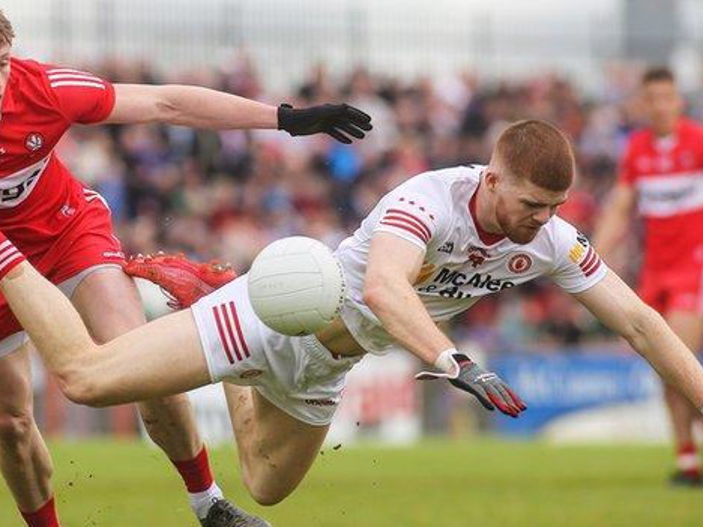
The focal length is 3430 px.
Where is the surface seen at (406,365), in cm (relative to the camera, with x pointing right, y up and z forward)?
(66, -122, 4098)

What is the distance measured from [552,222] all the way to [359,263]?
91 cm

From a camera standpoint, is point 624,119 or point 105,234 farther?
point 624,119

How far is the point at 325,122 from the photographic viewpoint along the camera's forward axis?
17.4 m

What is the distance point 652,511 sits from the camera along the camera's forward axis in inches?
854

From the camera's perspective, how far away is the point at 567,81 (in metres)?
55.3

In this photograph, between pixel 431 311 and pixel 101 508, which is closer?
pixel 431 311

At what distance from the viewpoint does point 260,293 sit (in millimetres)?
14785

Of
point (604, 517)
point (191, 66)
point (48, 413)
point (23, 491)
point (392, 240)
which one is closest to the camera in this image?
point (392, 240)

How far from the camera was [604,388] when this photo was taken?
4151 cm

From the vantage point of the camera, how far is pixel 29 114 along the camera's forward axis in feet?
54.8

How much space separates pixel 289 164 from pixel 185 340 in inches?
1214

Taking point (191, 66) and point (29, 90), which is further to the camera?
point (191, 66)

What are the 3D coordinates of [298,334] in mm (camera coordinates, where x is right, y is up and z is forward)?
(-232, -308, 14944)

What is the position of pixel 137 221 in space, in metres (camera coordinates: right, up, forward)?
(-2.65, 0.52, 42.50)

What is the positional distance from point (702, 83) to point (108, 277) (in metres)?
40.2

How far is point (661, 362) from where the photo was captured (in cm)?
1582

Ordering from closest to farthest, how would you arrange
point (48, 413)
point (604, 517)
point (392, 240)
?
1. point (392, 240)
2. point (604, 517)
3. point (48, 413)

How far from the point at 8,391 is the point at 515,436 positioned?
84.2ft

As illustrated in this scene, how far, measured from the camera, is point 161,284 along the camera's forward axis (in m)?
17.1

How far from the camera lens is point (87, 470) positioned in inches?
1125

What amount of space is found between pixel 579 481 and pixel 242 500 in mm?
4151

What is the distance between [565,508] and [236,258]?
2020cm
